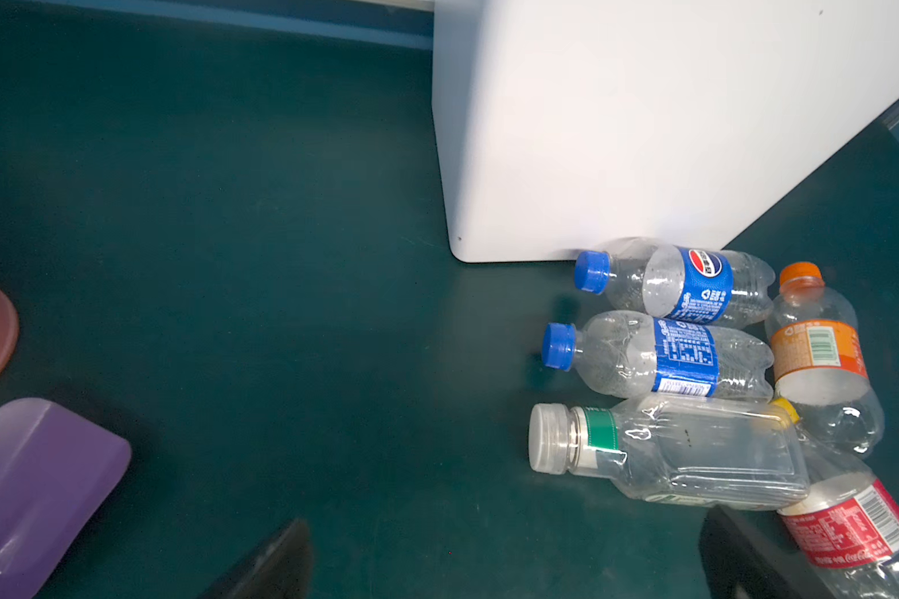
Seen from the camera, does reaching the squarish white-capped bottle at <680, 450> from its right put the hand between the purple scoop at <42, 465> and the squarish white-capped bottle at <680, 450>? no
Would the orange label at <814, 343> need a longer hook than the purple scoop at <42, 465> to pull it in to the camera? yes
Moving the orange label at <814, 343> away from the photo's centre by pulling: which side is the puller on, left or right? right
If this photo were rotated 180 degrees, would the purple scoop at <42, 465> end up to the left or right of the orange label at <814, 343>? right
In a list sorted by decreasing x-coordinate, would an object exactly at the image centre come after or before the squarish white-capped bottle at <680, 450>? after
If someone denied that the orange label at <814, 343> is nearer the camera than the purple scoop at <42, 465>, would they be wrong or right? right
